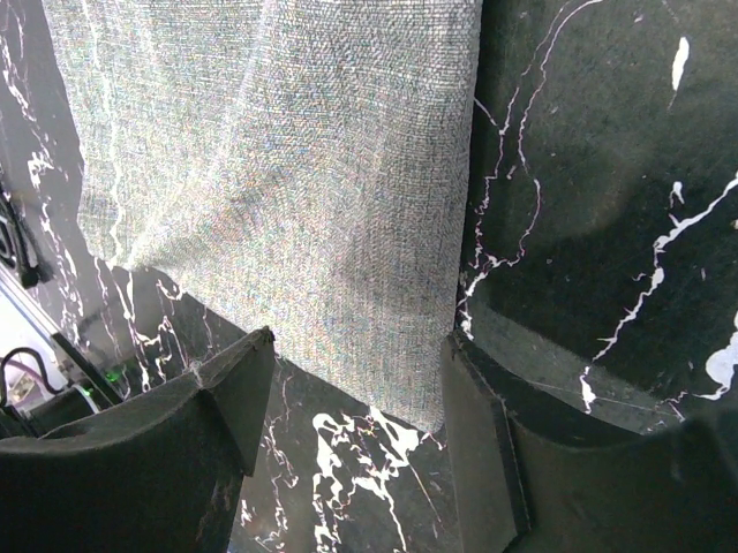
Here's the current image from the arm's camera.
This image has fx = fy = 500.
Q1. In which direction and by how much should the end effector translate sideways to align with the cloth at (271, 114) in millimeters?
A1. 28mm left

Q2. how much further does the gripper need to advance to be level with the cloth
I need it in millimeters.
A2. 70mm

